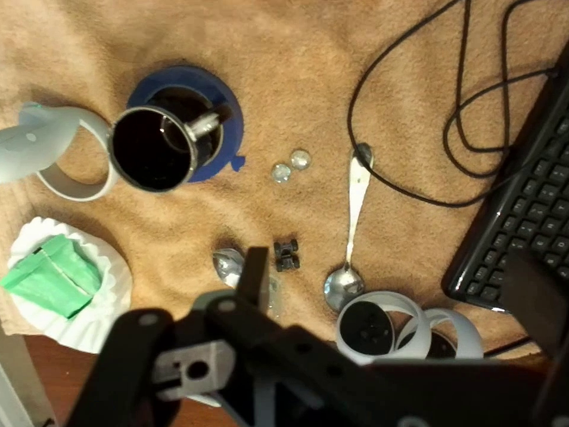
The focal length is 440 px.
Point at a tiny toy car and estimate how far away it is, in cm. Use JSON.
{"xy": [287, 254], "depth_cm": 46.4}
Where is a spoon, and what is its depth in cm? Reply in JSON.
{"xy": [357, 184], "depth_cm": 42.7}
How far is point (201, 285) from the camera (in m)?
0.504
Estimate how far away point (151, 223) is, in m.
0.480
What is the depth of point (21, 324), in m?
0.571
